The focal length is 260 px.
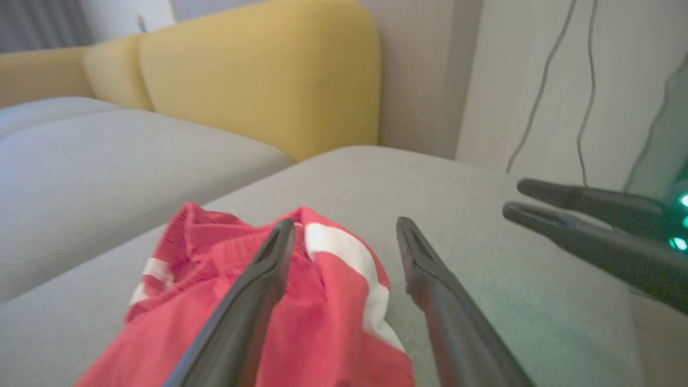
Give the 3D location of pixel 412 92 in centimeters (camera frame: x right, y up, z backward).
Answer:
(20.0, 32.8, -76.4)

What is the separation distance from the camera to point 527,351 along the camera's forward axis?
0.191m

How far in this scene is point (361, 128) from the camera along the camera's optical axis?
0.775 meters

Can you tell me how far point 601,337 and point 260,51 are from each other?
778mm

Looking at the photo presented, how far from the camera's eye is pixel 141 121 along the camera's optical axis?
904 mm

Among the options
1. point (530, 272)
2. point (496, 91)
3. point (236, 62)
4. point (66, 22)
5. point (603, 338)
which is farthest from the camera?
point (66, 22)

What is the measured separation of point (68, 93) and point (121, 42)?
1.040m

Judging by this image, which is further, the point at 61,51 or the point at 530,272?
the point at 61,51

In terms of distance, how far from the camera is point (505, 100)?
84.6cm

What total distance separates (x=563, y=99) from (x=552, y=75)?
0.078m

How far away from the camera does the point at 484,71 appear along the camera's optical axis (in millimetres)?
846

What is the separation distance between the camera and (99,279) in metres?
0.250

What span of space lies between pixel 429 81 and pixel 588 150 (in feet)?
1.761

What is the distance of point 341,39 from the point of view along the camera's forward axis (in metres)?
0.615

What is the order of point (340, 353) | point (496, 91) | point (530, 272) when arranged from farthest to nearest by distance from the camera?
point (496, 91) > point (530, 272) > point (340, 353)

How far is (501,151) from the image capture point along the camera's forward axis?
916 millimetres

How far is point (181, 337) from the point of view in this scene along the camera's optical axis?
0.399 feet

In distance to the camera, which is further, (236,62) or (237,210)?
(236,62)

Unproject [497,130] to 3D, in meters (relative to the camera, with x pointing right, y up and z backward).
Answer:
(0.531, 0.256, -0.899)

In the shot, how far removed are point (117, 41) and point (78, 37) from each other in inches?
73.80

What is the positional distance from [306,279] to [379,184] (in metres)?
0.279

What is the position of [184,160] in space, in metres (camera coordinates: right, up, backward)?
(-0.346, 0.095, -0.562)

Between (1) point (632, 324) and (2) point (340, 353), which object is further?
(1) point (632, 324)
